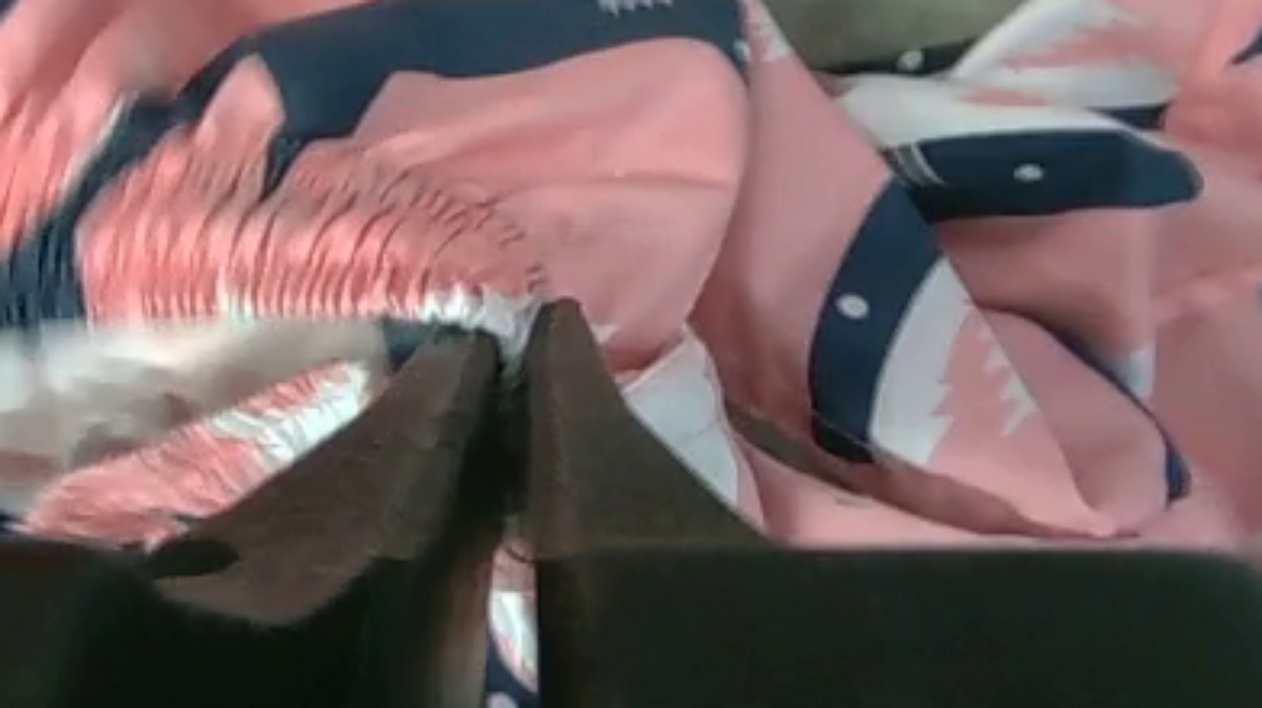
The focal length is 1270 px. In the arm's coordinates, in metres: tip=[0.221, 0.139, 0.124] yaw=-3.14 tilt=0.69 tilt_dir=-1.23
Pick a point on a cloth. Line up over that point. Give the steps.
Cloth: at (204, 46)
Where the gripper would land: (558, 283)
Error right in the picture ≈ -0.058 m
Error up in the picture ≈ 0.027 m
Picture right, in the arm's axes = (cos(yaw), sin(yaw)) = (cos(-3.14), sin(-3.14)) = (-1.000, -0.002)
Picture up, in the arm's axes = (-sin(yaw), cos(yaw)) = (0.002, -1.000)
Move = error right × picture right + error up × picture up = -0.058 × (-1.000, -0.002) + 0.027 × (0.002, -1.000) = (0.058, -0.027) m
Target = tip + move = (0.221, 0.139) + (0.058, -0.027) = (0.279, 0.112) m
Length of the move = √(0.058² + (-0.027)²) = 0.064 m
Lined up before moving (within 0.02 m)? 0.064 ≥ 0.02, so no
